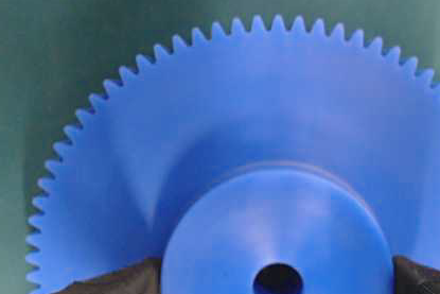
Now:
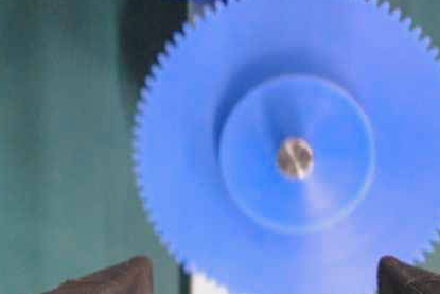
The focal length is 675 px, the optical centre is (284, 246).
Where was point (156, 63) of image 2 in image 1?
out of view
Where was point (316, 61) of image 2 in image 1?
out of view
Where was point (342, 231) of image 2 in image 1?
out of view
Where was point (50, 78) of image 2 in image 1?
out of view
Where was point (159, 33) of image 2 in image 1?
out of view
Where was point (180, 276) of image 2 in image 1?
out of view
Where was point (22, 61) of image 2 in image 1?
out of view
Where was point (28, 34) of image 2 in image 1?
out of view
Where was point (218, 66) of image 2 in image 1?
out of view
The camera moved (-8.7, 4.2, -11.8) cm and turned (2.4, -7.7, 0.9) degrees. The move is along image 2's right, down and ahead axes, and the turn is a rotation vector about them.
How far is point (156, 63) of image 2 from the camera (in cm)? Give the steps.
Same point in image 1: out of view, so can't triangulate
Estimated depth ≈ 29.4 cm
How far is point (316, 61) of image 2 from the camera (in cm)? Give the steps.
Same point in image 1: out of view, so can't triangulate
Estimated depth ≈ 23.5 cm
